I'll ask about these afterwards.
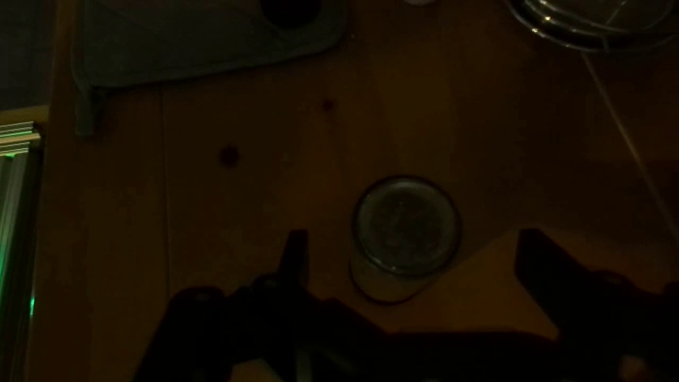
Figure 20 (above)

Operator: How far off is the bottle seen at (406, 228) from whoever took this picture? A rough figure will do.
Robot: ~145 millimetres
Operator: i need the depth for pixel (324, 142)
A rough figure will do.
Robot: ~257 millimetres
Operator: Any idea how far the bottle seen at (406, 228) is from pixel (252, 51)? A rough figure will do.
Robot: ~197 millimetres
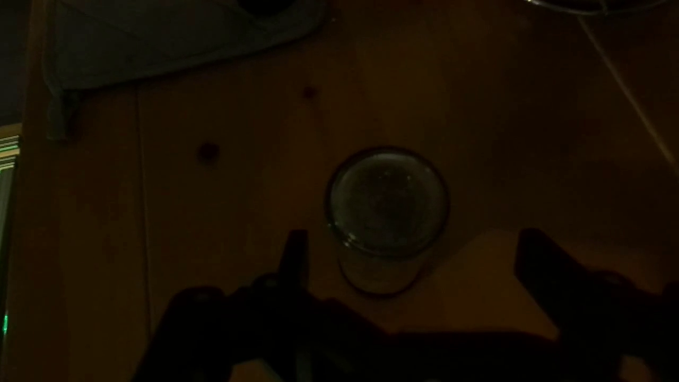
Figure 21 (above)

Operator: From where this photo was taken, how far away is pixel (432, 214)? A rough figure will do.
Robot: ~122 millimetres
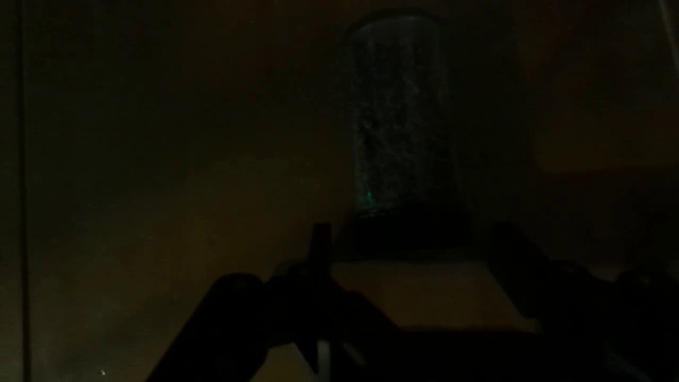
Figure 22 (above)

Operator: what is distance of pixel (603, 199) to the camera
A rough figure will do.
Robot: ~168 millimetres
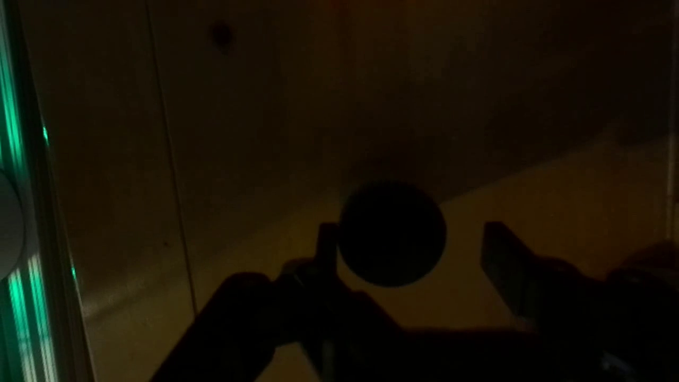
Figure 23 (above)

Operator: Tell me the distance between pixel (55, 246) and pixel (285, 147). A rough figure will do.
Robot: ~285 millimetres
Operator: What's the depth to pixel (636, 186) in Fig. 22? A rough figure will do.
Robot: ~168 millimetres
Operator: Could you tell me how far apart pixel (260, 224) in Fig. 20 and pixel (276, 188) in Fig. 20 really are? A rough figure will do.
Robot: ~25 millimetres
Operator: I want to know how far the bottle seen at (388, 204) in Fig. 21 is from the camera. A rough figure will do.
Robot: ~127 millimetres
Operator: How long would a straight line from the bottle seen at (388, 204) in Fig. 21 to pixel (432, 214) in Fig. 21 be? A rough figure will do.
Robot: ~14 millimetres
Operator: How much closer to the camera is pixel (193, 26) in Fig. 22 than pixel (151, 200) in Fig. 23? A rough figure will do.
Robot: 71 millimetres
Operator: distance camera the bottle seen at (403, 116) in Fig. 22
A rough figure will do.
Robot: ~147 millimetres
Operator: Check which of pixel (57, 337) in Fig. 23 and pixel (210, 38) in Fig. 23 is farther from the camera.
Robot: pixel (57, 337) in Fig. 23
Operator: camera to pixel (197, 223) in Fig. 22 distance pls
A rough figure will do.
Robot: ~171 millimetres
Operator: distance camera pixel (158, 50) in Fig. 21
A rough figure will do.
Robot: ~268 millimetres
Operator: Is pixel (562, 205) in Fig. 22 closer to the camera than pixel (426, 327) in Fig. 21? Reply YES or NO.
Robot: YES
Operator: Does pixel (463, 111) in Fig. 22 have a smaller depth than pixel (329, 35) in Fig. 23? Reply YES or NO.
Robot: YES
